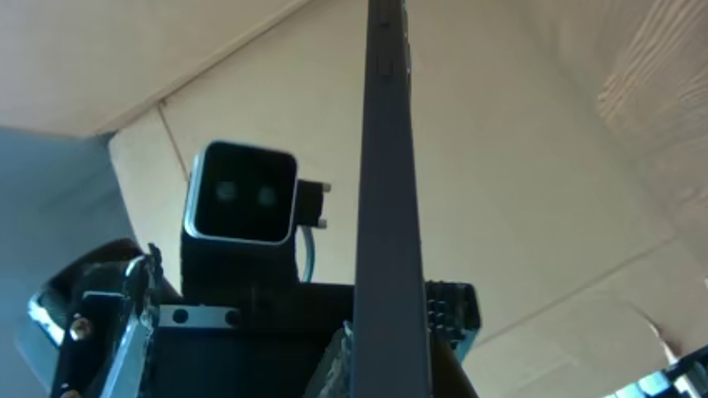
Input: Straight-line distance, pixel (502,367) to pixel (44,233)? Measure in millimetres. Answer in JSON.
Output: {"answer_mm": 1581}
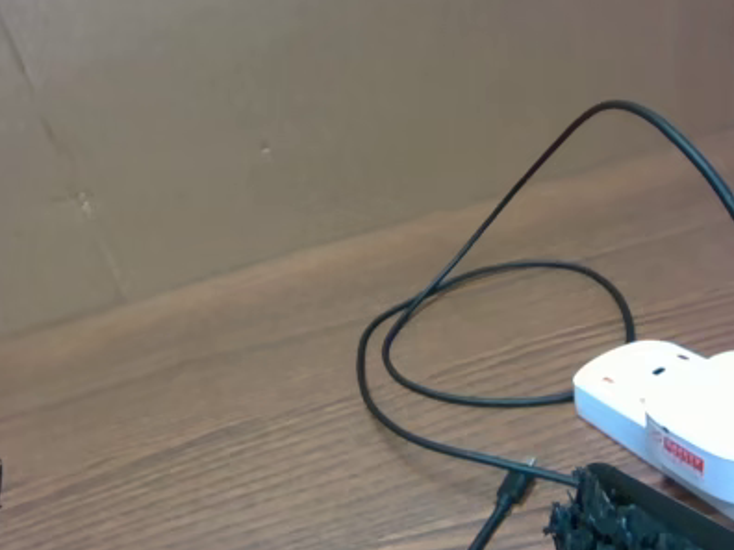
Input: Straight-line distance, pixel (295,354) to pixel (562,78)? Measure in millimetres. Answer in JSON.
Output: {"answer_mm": 385}
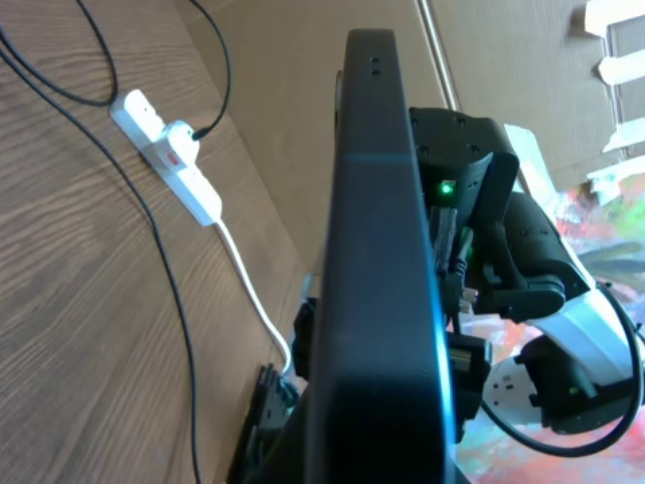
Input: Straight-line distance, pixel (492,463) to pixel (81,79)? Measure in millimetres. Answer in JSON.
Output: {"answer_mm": 1433}
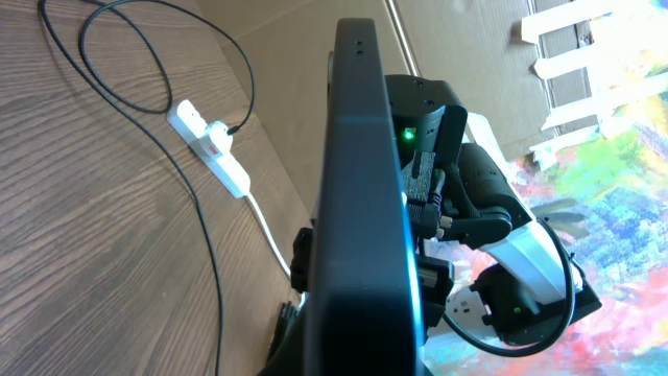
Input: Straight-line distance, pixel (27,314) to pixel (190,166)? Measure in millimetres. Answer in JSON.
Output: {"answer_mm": 323}
